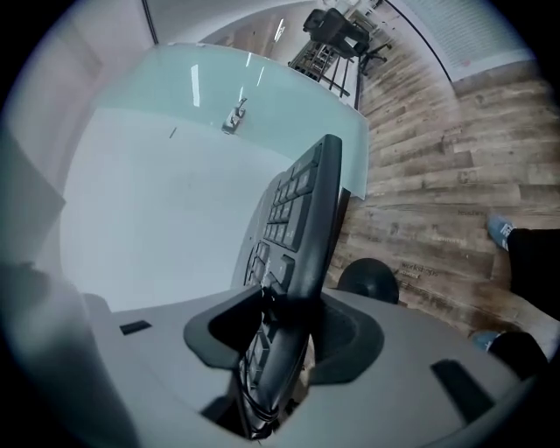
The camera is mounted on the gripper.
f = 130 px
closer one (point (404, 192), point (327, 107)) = point (404, 192)
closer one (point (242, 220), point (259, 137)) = point (259, 137)
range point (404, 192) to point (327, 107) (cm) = 80.1
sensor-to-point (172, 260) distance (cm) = 67.1
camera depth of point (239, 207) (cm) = 76.5
